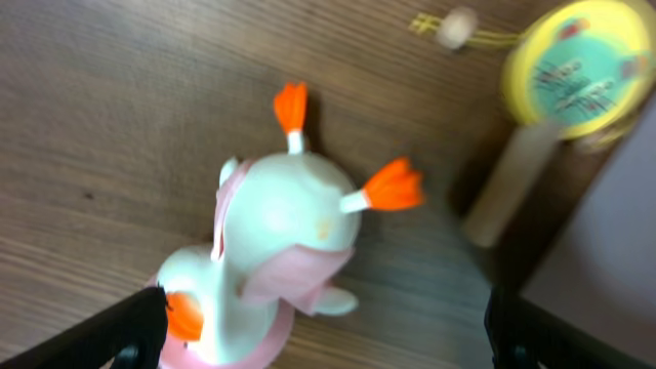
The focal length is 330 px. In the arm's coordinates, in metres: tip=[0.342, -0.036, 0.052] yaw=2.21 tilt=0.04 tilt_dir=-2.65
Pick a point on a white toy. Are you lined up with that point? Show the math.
White toy: pixel (290, 201)
Where the gripper would land: (325, 263)
Error right in the picture ≈ -0.012 m
Error up in the picture ≈ 0.021 m
Picture right, in the arm's axes = (cos(yaw), sin(yaw)) = (cos(2.21), sin(2.21)) = (-0.597, 0.803)
Picture up, in the arm's axes = (-sin(yaw), cos(yaw)) = (-0.803, -0.597)
Move = error right * picture right + error up * picture up = -0.012 * (-0.597, 0.803) + 0.021 * (-0.803, -0.597) = (-0.010, -0.022) m
Target = tip + move = (0.342, -0.036) + (-0.010, -0.022) = (0.332, -0.058) m
Distance to move = sqrt((-0.010)^2 + (-0.022)^2) = 0.024 m
Lined up (within 0.02 m)? 0.024 >= 0.02, so no
